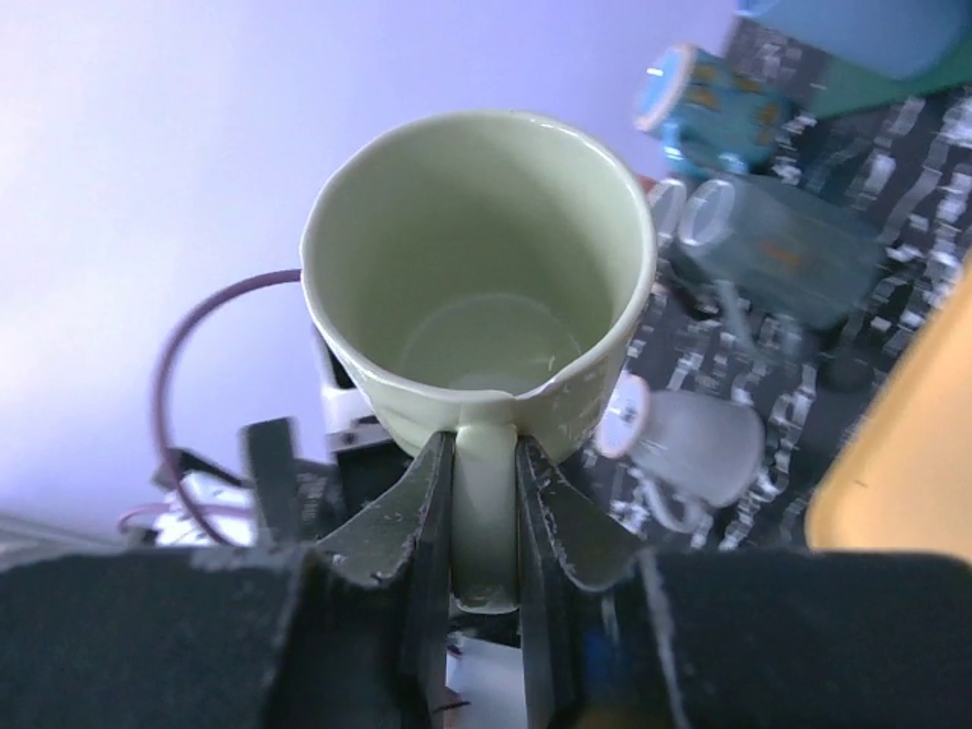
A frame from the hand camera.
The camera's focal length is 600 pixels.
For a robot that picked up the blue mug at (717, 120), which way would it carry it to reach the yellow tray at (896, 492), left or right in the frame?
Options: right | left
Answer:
right
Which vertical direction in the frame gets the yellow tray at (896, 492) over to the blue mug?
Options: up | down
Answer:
up
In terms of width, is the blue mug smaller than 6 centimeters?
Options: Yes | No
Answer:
No
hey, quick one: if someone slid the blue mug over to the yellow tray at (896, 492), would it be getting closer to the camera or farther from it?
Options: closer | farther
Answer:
closer
